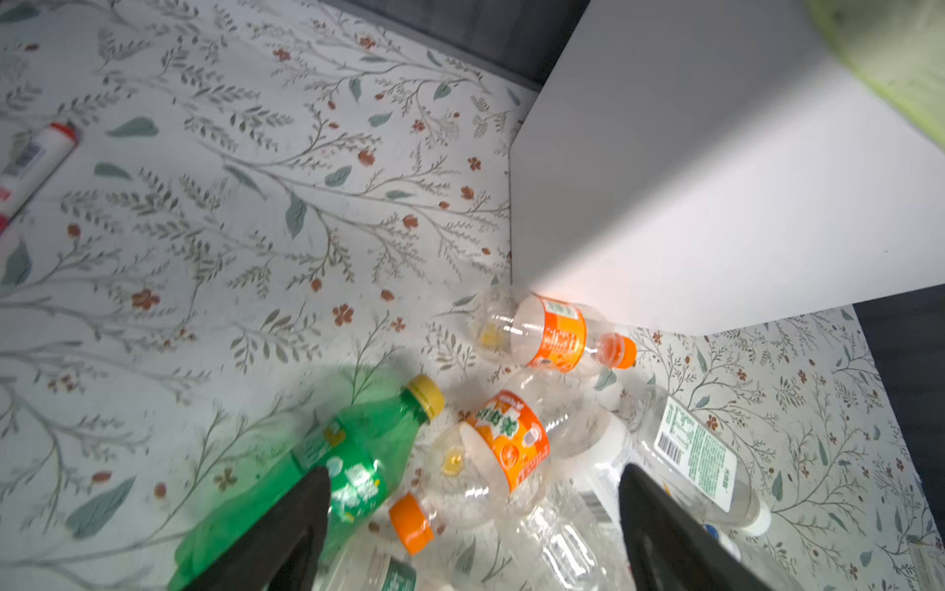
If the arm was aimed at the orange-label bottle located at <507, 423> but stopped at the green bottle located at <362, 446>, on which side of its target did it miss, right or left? Left
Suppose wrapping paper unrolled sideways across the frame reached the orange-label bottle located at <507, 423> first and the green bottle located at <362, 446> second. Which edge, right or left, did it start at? Right
